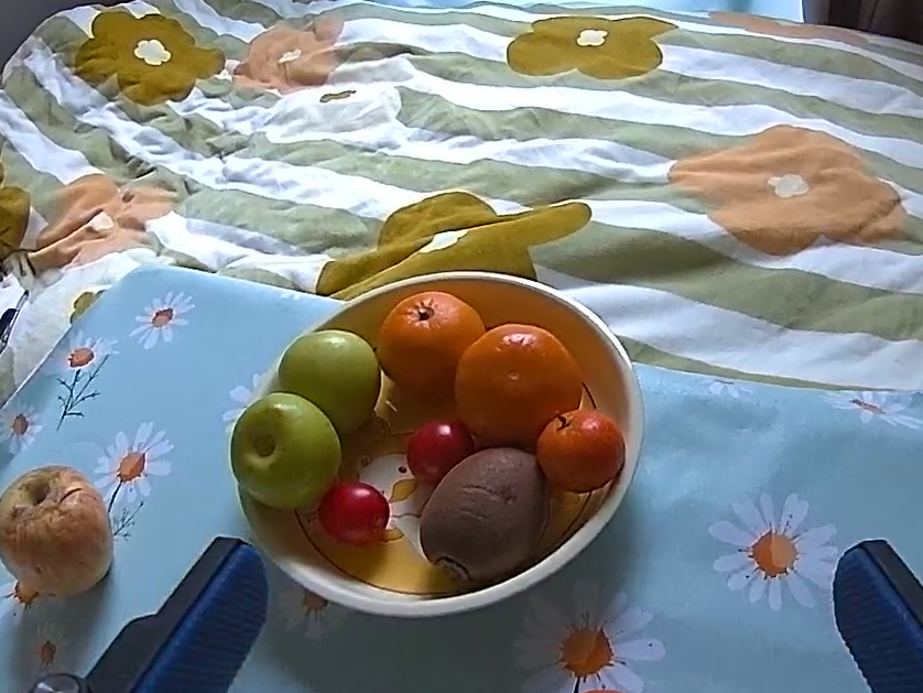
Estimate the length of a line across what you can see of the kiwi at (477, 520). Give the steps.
Real span ≈ 5.9 cm
Edges: (422, 546), (547, 488)
Apparent span = √((547 − 422)² + (546 − 488)²) = 138 px
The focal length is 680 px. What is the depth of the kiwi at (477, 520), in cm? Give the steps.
Depth = focal length × real span / apparent span = 680 × 5.9 / 138 = 29.1 cm
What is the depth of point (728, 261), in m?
0.681
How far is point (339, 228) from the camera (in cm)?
79.7
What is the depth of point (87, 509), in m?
0.281
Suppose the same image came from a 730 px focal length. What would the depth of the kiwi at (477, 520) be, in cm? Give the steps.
Depth = focal length × real span / apparent span = 730 × 5.9 / 138 = 31.2 cm
